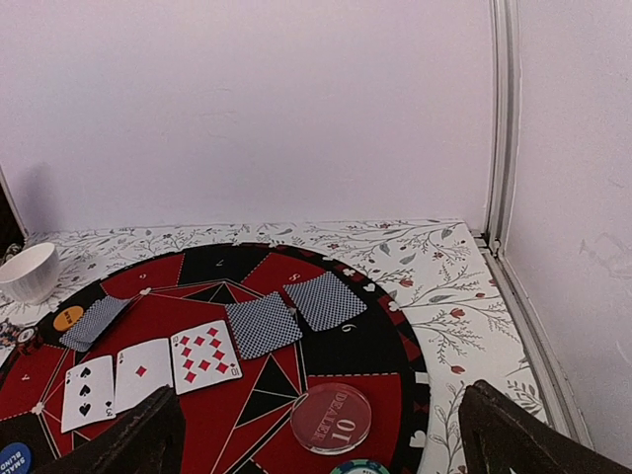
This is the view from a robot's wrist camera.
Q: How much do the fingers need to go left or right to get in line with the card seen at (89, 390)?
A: About 21.9 cm left, I think.
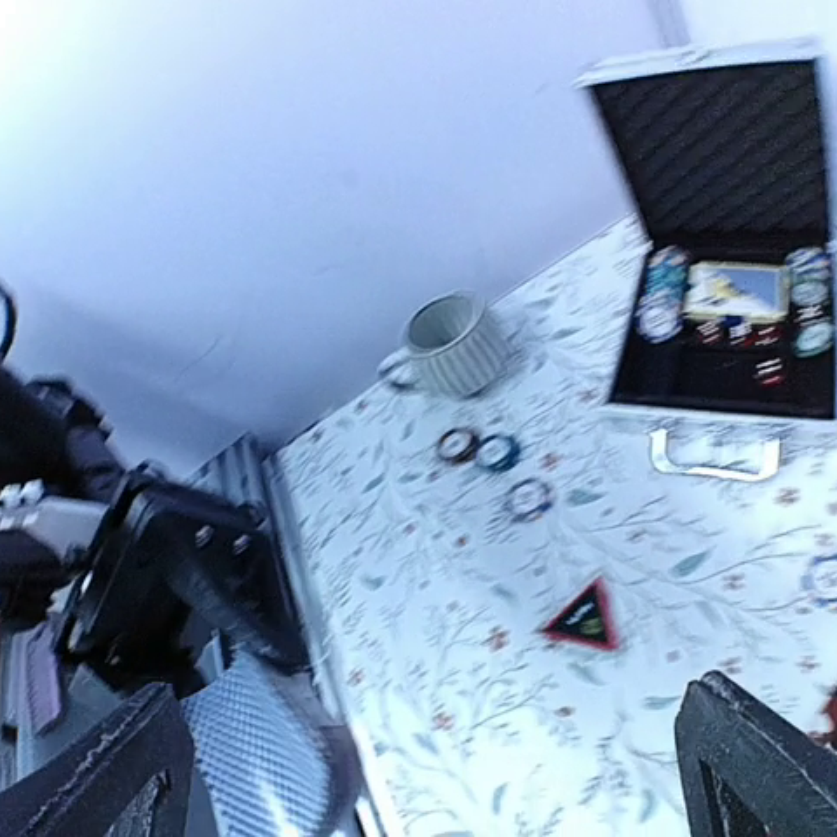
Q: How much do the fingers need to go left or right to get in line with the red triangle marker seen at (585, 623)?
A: About 11.5 cm right, I think.
